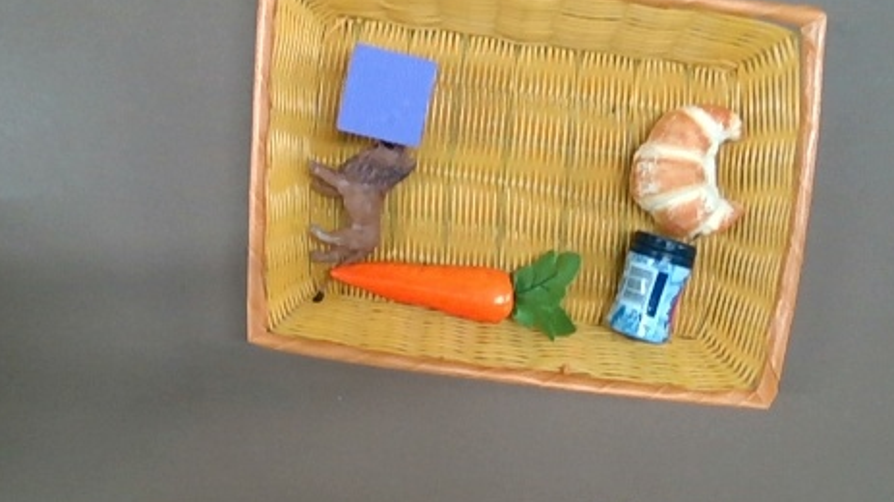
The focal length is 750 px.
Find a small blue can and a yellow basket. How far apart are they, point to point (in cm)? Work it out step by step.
Small blue can: at (659, 265), depth ≈ 54.9 cm
Yellow basket: at (560, 68), depth ≈ 57.5 cm
Difference in the image plane ≈ 16.6 cm
Depth difference = 57.5 - 54.9 = 2.6 cm
Straight-line distance = √(difference in the image plane² + depth difference²) = √(16.6² + 2.6²) = 16.8 cm
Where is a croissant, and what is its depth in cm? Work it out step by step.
Location: (676, 190)
Edge pixels: (685, 109), (688, 238)
Size in the image = √((688 - 685)² + (238 - 109)²) = 129 px
True size ≈ 9.5 cm
Depth = focal length × true size / size in the image = 750 × 9.5 / 129 = 55.2 cm
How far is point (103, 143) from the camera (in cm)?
60.0
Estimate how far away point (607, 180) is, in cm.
58.5
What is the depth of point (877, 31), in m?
0.569
